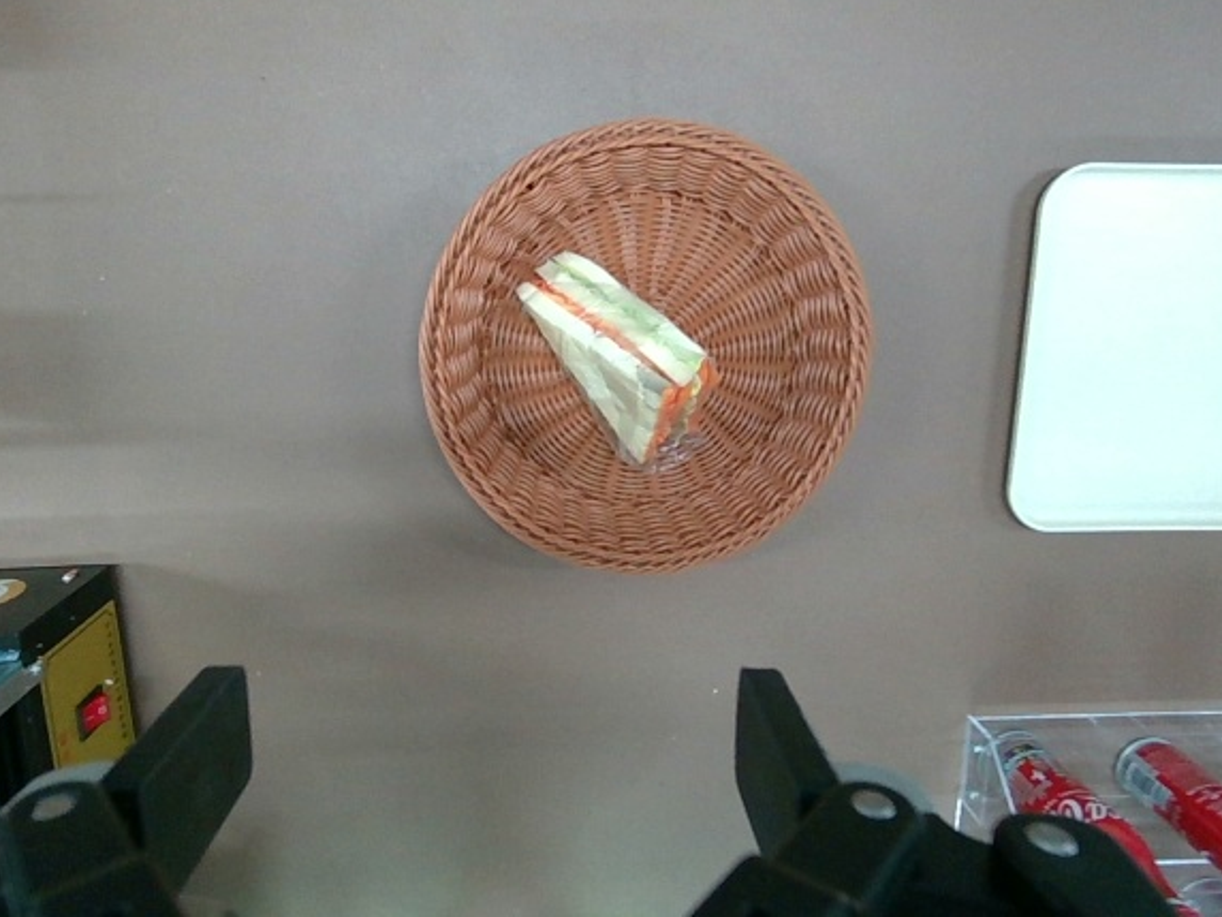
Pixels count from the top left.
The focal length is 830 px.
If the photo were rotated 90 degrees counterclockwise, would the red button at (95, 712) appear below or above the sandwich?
below
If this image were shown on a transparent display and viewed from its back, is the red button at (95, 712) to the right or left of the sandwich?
right
